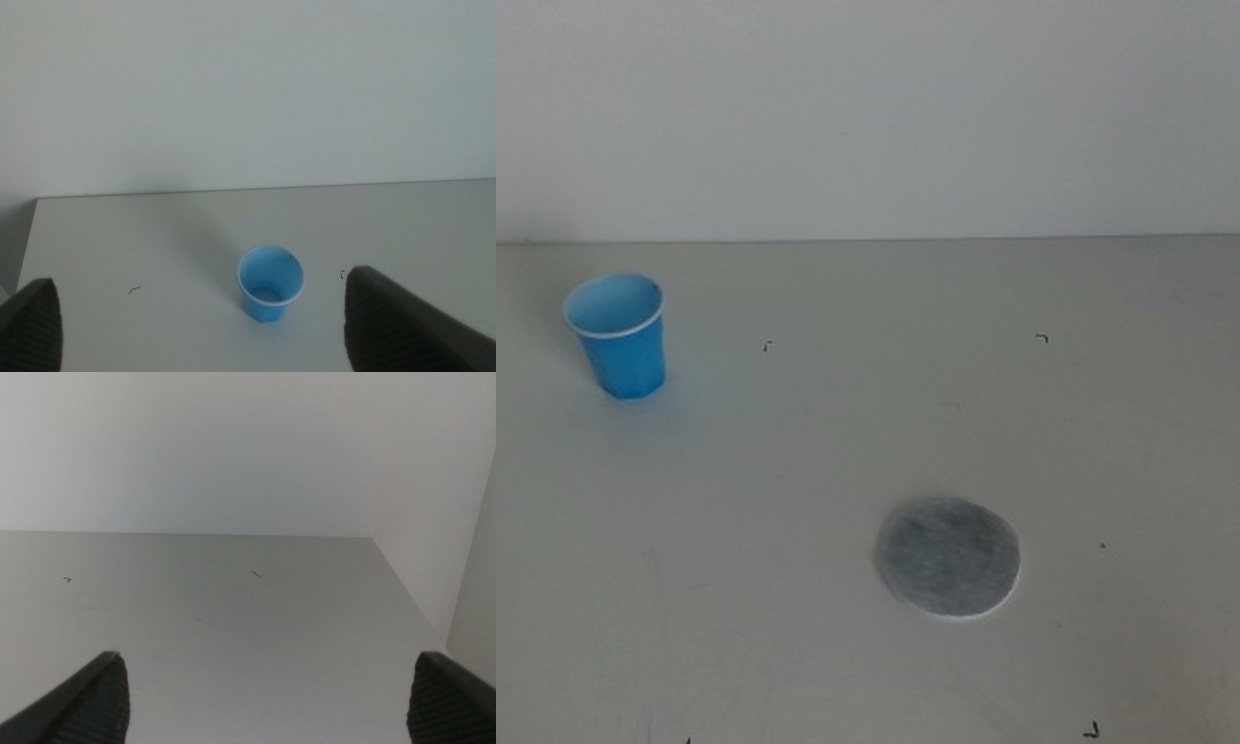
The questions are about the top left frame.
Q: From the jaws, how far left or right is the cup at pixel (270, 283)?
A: Right by 8.8 cm.
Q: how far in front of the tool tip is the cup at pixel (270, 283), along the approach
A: 36.9 cm.
